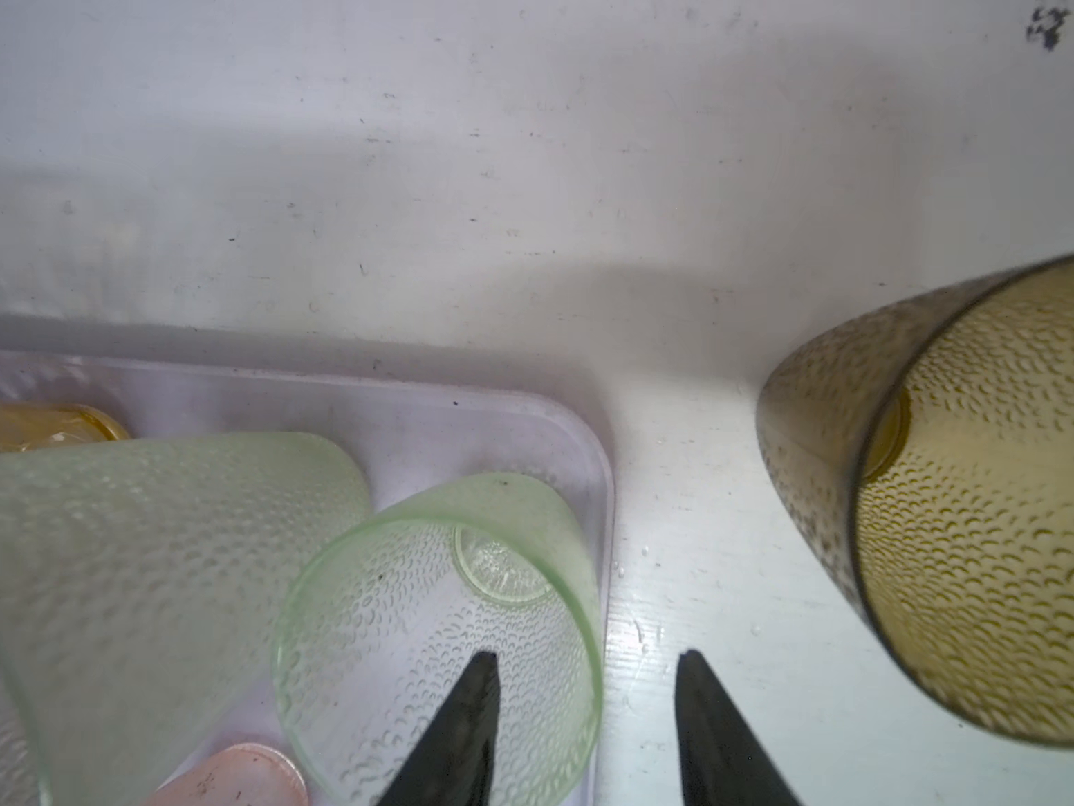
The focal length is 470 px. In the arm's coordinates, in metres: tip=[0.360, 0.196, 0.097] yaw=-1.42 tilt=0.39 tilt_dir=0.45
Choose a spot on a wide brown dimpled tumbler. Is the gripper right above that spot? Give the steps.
Wide brown dimpled tumbler: pixel (1007, 436)
Where the gripper would land: (585, 659)
Offset right in the image ~ 0.108 m
Offset up in the image ~ 0.040 m
Image right, in the arm's axes = (cos(yaw), sin(yaw)) = (cos(-1.42), sin(-1.42)) = (0.150, -0.989)
Image up, in the arm's axes = (-sin(yaw), cos(yaw)) = (0.989, 0.150)
Move = offset right * image right + offset up * image up = 0.108 * (0.150, -0.989) + 0.040 * (0.989, 0.150) = (0.056, -0.101) m
New position = tip + move = (0.360, 0.196) + (0.056, -0.101) = (0.416, 0.095) m
Distance to move = sqrt(0.056**2 + (-0.101)**2) = 0.115 m
Lined up (within 0.02 m)? 0.115 >= 0.02, so no
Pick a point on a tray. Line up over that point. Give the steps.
Tray: pixel (421, 434)
Where the gripper would land: (585, 659)
Offset right in the image ~ -0.069 m
Offset up in the image ~ 0.034 m
Image right, in the arm's axes = (cos(yaw), sin(yaw)) = (cos(-1.42), sin(-1.42)) = (0.150, -0.989)
Image up, in the arm's axes = (-sin(yaw), cos(yaw)) = (0.989, 0.150)
Move = offset right * image right + offset up * image up = -0.069 * (0.150, -0.989) + 0.034 * (0.989, 0.150) = (0.023, 0.073) m
New position = tip + move = (0.360, 0.196) + (0.023, 0.073) = (0.383, 0.269) m
Distance to move = sqrt(0.023**2 + 0.073**2) = 0.077 m
Lined up before moving (within 0.02 m)? 0.077 >= 0.02, so no
